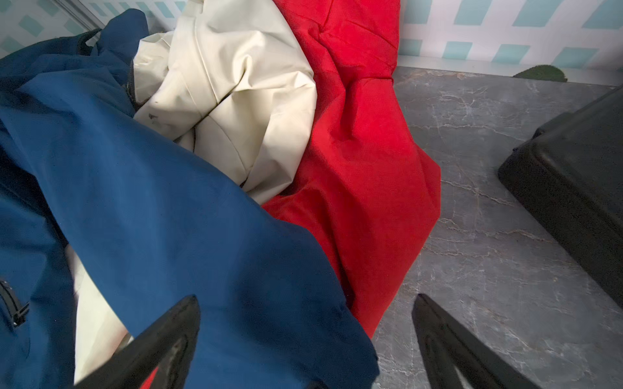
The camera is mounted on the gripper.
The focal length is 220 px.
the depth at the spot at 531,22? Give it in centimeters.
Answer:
25.2
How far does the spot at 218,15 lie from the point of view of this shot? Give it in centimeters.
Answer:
20.6
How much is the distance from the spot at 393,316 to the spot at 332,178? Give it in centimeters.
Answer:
14.5
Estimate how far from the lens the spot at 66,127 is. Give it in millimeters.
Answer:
170
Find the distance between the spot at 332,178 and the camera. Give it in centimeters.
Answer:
18.0
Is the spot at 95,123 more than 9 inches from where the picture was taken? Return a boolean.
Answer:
False
